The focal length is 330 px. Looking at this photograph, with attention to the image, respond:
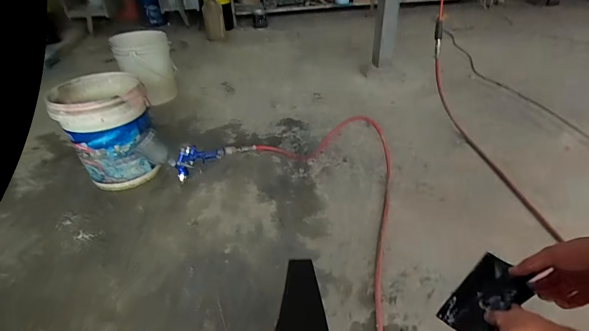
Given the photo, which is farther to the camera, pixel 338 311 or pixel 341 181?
pixel 341 181

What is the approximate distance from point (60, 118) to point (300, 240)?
83.2cm

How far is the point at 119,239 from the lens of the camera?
97.6cm

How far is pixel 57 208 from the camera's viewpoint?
3.675 ft

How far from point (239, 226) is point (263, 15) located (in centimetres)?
212.1

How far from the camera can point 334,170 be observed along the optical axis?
1267 mm

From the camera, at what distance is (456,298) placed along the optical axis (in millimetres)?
516

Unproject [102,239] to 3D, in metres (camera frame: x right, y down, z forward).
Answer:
(-0.570, 0.220, 0.974)

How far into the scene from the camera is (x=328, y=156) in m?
1.334

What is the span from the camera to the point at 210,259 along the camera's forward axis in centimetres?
96.0

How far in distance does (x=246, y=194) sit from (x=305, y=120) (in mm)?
585

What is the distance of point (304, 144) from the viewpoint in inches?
56.53

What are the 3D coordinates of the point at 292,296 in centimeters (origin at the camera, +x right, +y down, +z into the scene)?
(-0.3, 16.8, 41.9)

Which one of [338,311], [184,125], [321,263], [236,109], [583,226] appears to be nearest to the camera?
[338,311]

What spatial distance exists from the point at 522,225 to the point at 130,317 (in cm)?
112.7

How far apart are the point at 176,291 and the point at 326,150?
777 millimetres

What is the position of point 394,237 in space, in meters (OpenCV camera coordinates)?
(0.300, 0.218, 0.985)

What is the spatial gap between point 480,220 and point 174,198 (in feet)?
3.446

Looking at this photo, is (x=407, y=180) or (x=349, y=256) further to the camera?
(x=407, y=180)

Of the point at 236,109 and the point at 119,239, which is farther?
the point at 236,109

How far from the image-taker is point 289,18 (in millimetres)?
2710

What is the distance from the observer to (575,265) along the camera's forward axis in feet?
1.452

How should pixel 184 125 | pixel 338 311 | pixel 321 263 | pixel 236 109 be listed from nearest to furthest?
pixel 338 311 < pixel 321 263 < pixel 184 125 < pixel 236 109
